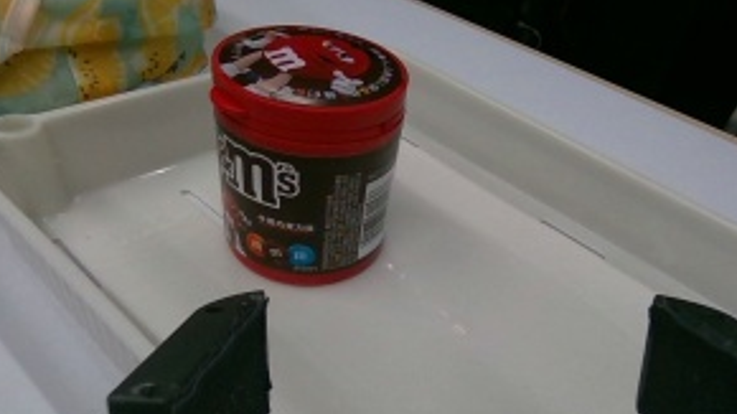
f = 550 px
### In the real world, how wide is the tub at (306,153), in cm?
5.9 centimetres

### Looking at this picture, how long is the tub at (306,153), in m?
0.092 metres

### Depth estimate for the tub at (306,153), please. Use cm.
17.2 centimetres

